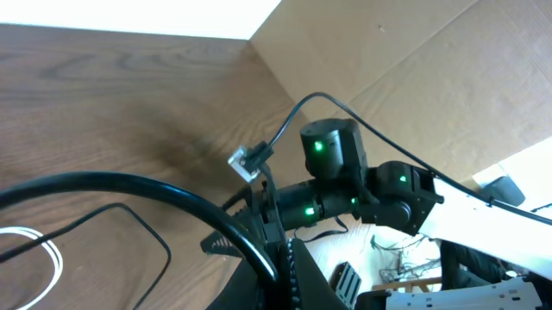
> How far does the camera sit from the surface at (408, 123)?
88.1 centimetres
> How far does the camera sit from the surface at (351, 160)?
33.2 centimetres
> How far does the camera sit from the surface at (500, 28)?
72.2 centimetres
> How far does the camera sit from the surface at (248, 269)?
7.1 centimetres
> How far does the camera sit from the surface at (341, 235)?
78.0 centimetres
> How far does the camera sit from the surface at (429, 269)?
245.0 centimetres
